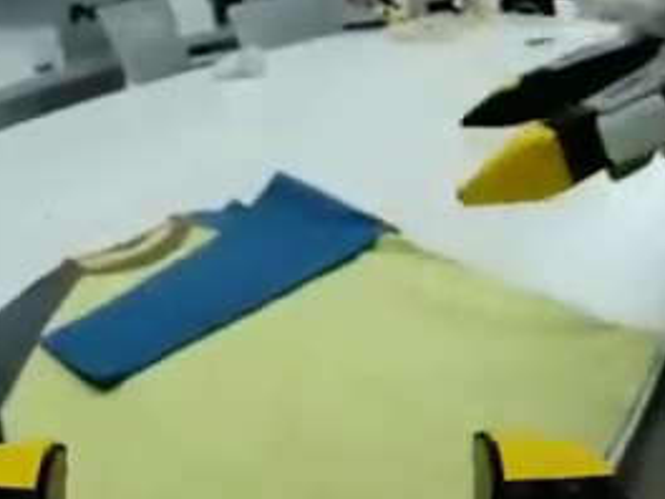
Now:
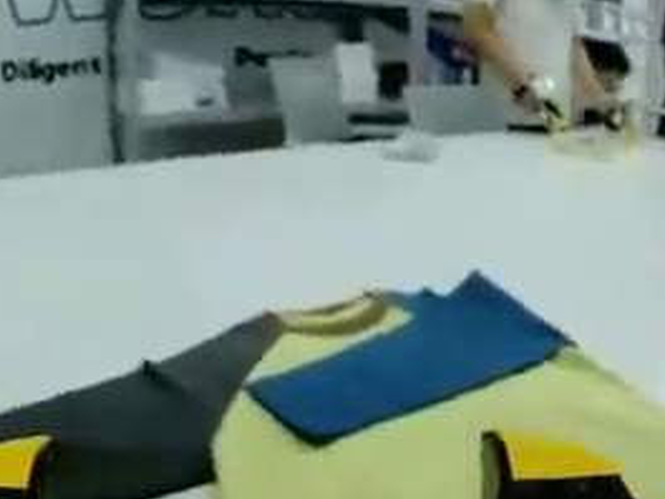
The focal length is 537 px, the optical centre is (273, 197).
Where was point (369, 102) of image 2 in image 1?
[207, 31]
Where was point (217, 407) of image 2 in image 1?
[14, 368]
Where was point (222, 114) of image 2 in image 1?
[62, 75]
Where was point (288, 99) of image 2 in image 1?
[124, 45]
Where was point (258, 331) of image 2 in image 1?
[57, 281]
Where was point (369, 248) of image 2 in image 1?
[182, 173]
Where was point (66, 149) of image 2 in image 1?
out of view
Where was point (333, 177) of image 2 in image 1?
[156, 111]
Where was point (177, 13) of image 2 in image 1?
out of view
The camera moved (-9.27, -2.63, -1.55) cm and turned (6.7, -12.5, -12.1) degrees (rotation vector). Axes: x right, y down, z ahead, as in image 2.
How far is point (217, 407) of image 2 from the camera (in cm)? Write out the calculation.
In image 1: (14, 368)
Lens distortion: too large to triangulate
Estimated depth ~ 37.5 cm
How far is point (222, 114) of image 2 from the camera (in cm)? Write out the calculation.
In image 1: (62, 75)
Lens distortion: too large to triangulate
Estimated depth ~ 233.4 cm
